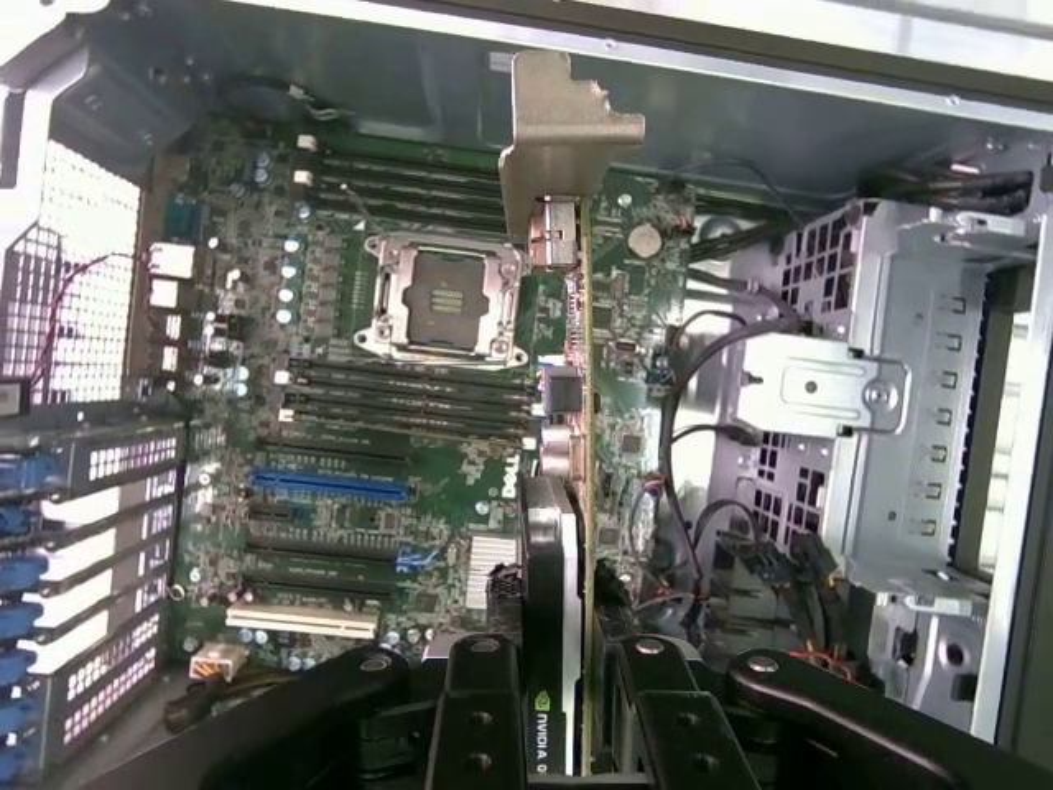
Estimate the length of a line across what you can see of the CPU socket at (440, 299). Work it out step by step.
Actual size ≈ 8.3 cm
Endpoints: (376, 294), (517, 307)
Size in pixels = √((517 - 376)² + (307 - 294)²) = 142 px
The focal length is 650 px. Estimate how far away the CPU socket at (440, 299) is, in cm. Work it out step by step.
Distance from the camera = focal length × actual size / size in pixels = 650 × 8.3 / 142 = 38.0 cm
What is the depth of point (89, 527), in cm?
29.4
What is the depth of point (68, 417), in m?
0.297
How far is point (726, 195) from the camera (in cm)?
40.4
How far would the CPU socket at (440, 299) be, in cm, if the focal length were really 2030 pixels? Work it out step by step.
Distance from the camera = focal length × actual size / size in pixels = 2030 × 8.3 / 142 = 118.7 cm
